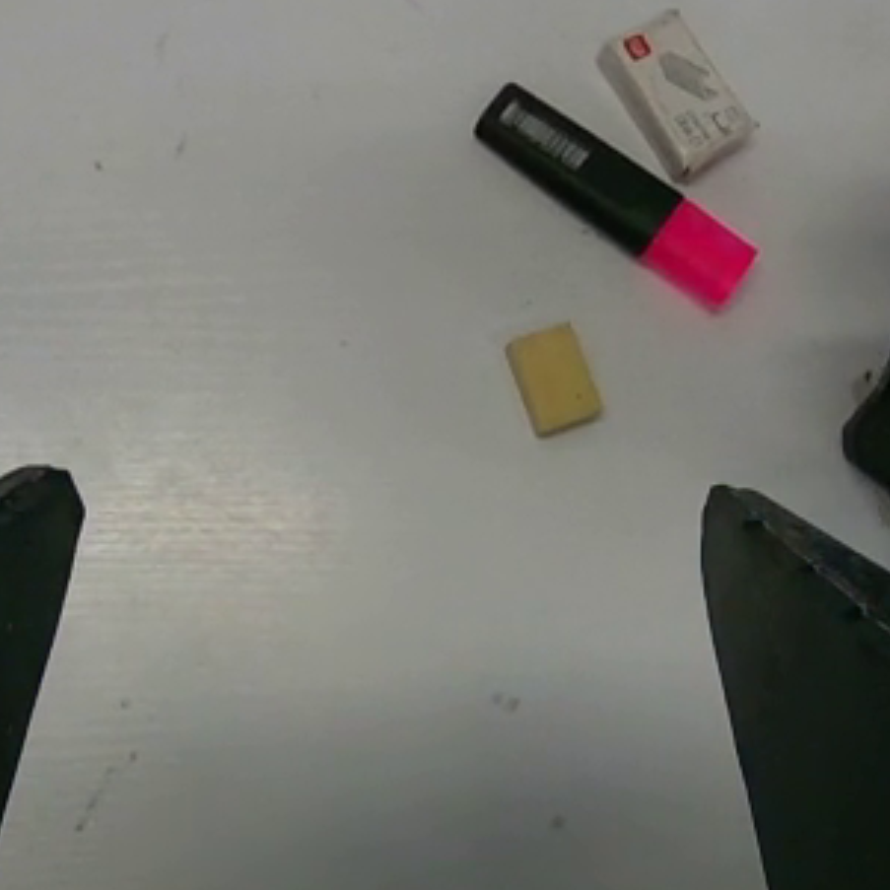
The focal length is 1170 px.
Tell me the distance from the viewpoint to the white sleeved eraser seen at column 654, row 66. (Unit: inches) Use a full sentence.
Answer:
The camera is separated from the white sleeved eraser seen at column 654, row 66 by 15.9 in.
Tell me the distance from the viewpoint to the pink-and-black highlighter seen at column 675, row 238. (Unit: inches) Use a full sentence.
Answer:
The camera is separated from the pink-and-black highlighter seen at column 675, row 238 by 15.3 in.
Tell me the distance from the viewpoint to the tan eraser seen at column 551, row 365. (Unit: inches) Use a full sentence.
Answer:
The camera is separated from the tan eraser seen at column 551, row 365 by 15.0 in.
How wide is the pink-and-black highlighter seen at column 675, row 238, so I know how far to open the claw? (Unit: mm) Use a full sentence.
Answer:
From the image, the width of the pink-and-black highlighter seen at column 675, row 238 is estimated at 26 mm.
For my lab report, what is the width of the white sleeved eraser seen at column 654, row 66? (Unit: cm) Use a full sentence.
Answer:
The physical width of the white sleeved eraser seen at column 654, row 66 comes out to 3.5 cm.
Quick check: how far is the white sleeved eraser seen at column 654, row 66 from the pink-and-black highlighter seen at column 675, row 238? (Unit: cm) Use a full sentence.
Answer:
The distance from the white sleeved eraser seen at column 654, row 66 to the pink-and-black highlighter seen at column 675, row 238 is 6.3 cm.
